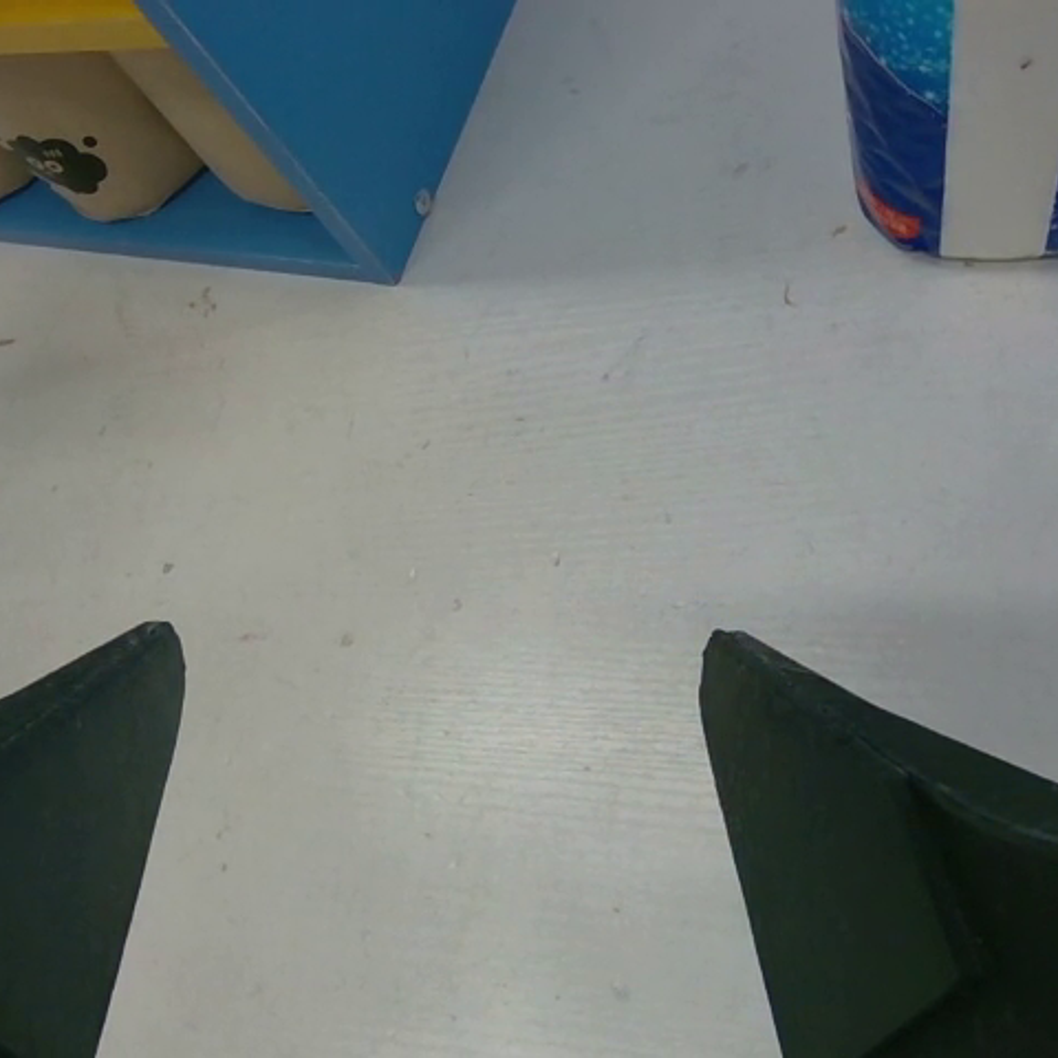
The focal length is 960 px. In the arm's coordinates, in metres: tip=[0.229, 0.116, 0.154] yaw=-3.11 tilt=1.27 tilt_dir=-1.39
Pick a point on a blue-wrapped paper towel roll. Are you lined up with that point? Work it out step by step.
Blue-wrapped paper towel roll: at (1039, 109)
Where the gripper would land, going straight down: (663, 762)
Error right in the image ≈ 0.120 m
Error up in the image ≈ 0.144 m
Image right, in the arm's axes = (cos(yaw), sin(yaw)) = (cos(-3.11), sin(-3.11)) = (-1.000, -0.032)
Image up, in the arm's axes = (-sin(yaw), cos(yaw)) = (0.032, -1.000)
Move = error right × image right + error up × image up = 0.120 × (-1.000, -0.032) + 0.144 × (0.032, -1.000) = (-0.115, -0.148) m
New position = tip + move = (0.229, 0.116) + (-0.115, -0.148) = (0.114, -0.032) m
Length of the move = √((-0.115)² + (-0.148)²) = 0.187 m
Lined up (within 0.02 m)? 0.187 ≥ 0.02, so no
